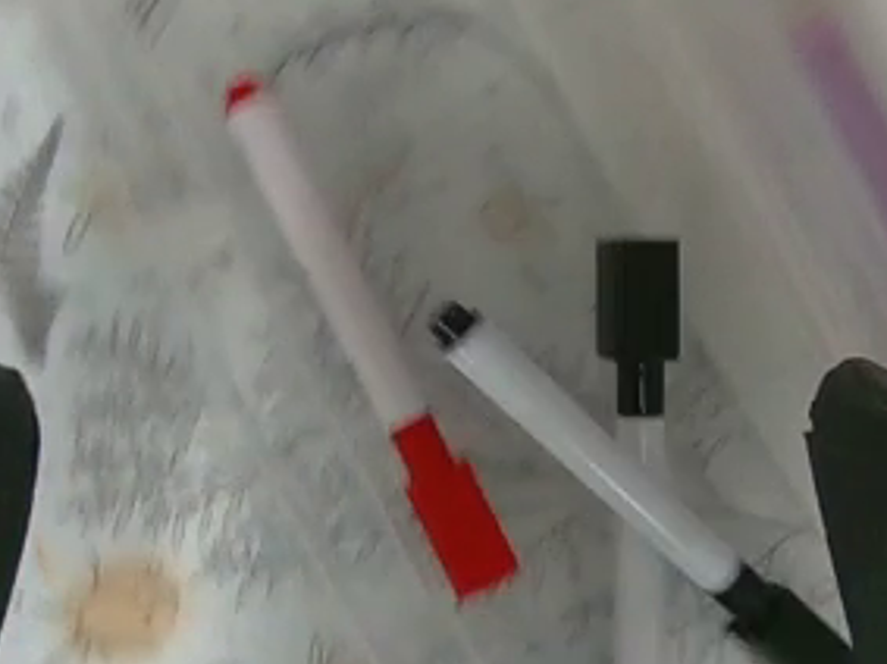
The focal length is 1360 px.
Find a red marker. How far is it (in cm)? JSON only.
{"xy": [456, 512], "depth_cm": 25.3}
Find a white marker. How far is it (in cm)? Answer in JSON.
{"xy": [778, 621], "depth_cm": 25.6}
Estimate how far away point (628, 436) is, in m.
0.252
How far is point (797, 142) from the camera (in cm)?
28.0
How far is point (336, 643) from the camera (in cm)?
26.5
